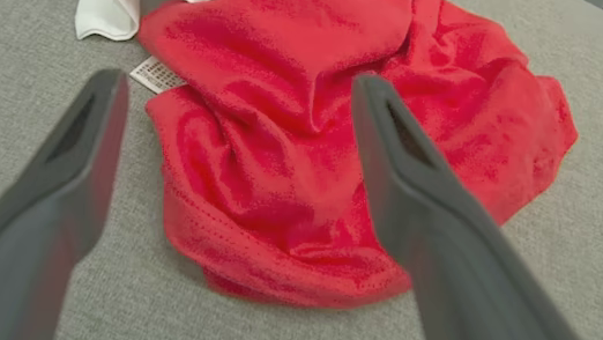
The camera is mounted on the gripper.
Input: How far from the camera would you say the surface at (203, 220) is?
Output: Somewhere near 19.8 centimetres.
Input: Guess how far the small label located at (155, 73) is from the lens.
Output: It's 25.1 centimetres away.
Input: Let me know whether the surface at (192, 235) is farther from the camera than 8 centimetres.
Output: Yes.
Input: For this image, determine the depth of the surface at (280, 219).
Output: Around 21.1 centimetres.
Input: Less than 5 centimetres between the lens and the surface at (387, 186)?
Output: No.
